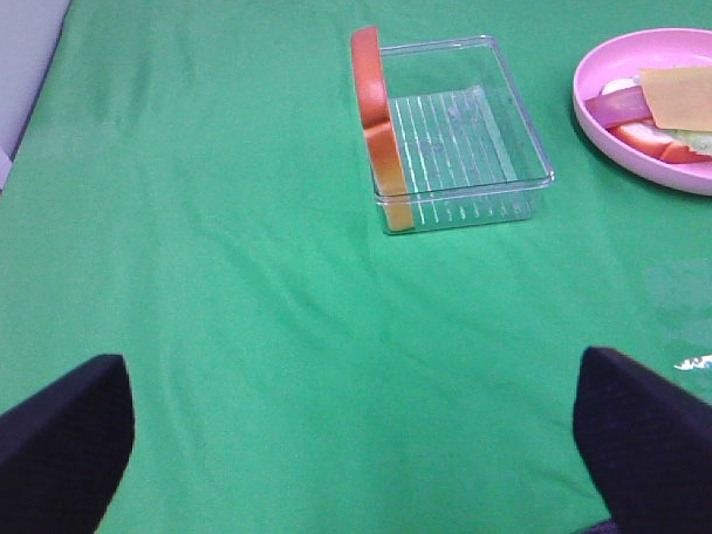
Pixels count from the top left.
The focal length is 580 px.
### Give me the range from the camera to the point at 670,296.
41.2 centimetres

### So how far away from us is the point at 442,381 in this picture?
38.4 centimetres

### What's the camera's distance to the point at 542,117?
53.2 centimetres

### If you measured straight from the point at 442,381 to the point at 542,117 with a ruler, what would you get?
28.4 centimetres

### Distance of the point at 603,361 from the lens?
11.1 centimetres

